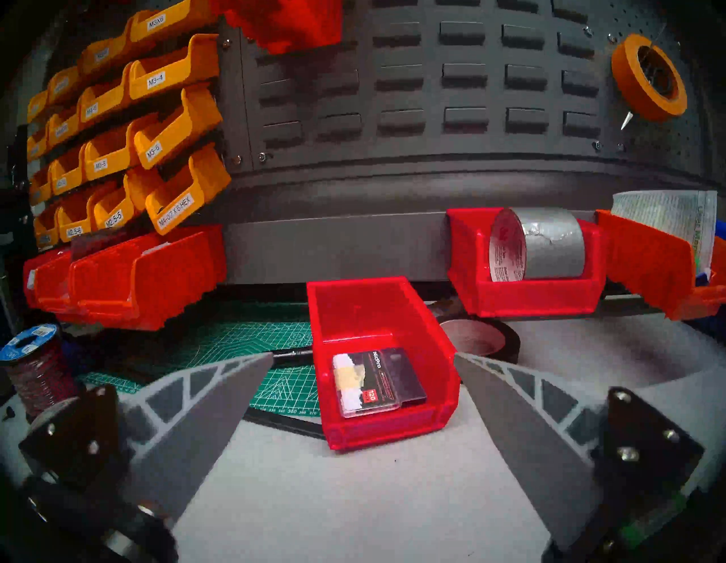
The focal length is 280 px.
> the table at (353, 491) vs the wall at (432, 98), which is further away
The wall.
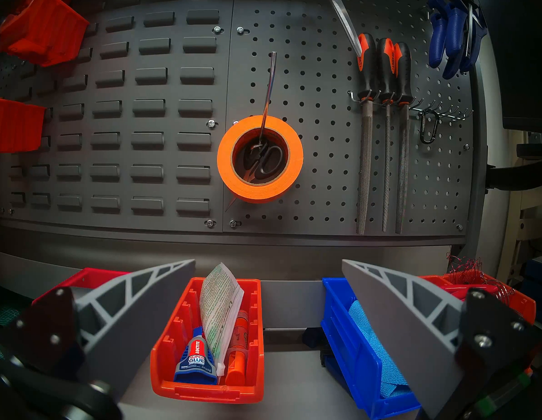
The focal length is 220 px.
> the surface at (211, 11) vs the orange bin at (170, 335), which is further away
The surface at (211, 11).
